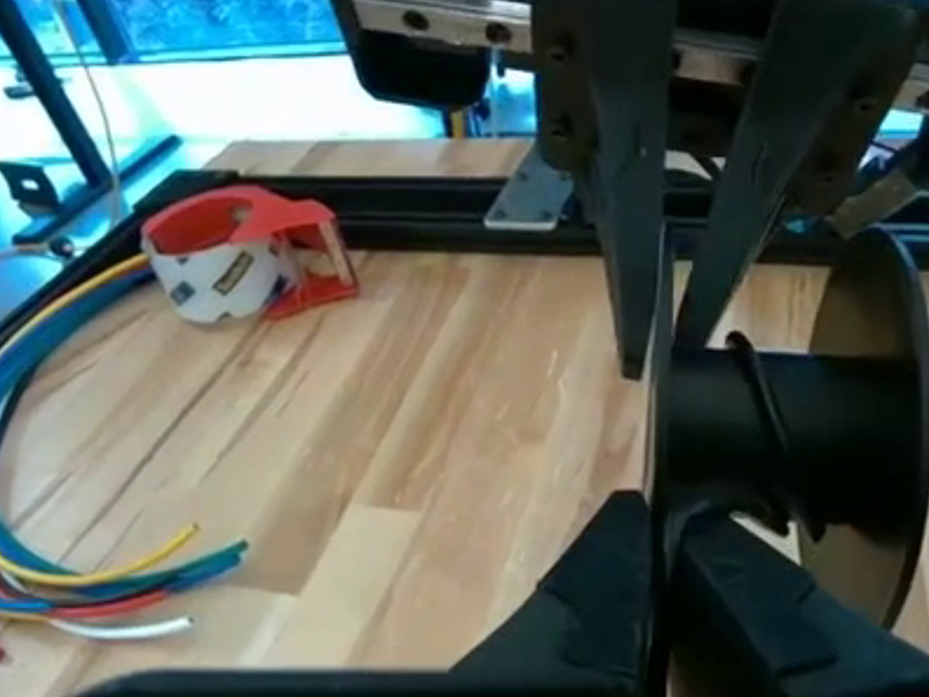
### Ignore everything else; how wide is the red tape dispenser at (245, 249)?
120 mm

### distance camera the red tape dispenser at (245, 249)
482 mm

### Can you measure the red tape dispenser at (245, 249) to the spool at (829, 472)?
437 mm

